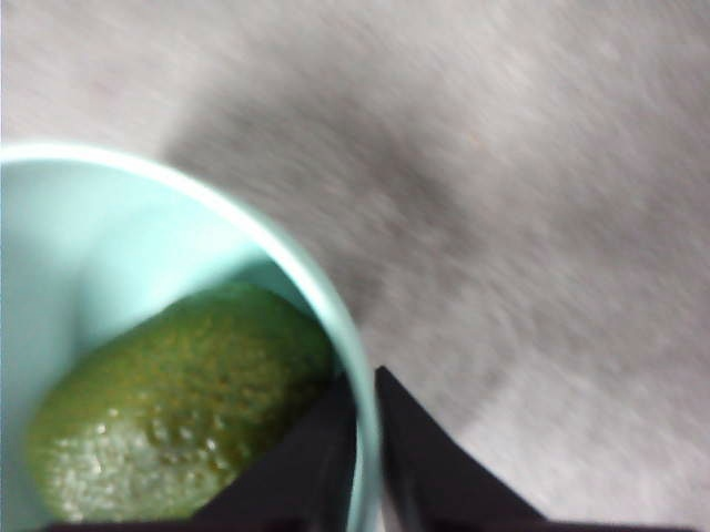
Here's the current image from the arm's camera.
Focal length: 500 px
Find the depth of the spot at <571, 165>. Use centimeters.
11.9 cm
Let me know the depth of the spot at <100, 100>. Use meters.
0.146 m
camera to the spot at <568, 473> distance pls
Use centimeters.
13.2 cm
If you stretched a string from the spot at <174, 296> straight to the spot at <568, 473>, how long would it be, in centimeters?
11.6 cm
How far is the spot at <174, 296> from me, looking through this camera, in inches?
5.5 in
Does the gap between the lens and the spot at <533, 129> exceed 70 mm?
Yep
